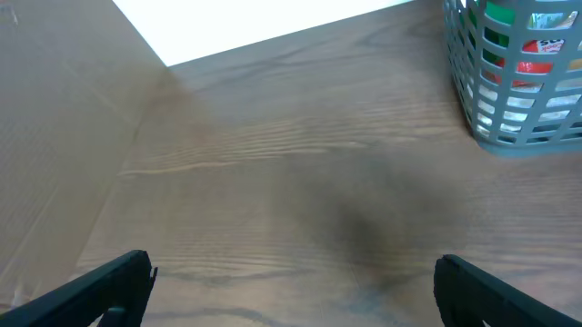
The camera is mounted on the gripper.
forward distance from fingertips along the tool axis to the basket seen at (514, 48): 6.8 inches.
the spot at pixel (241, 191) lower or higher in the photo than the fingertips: Higher.
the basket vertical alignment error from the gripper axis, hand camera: 2.1 inches up.
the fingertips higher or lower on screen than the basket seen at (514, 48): Lower.
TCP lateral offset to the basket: 6.8 inches to the right.
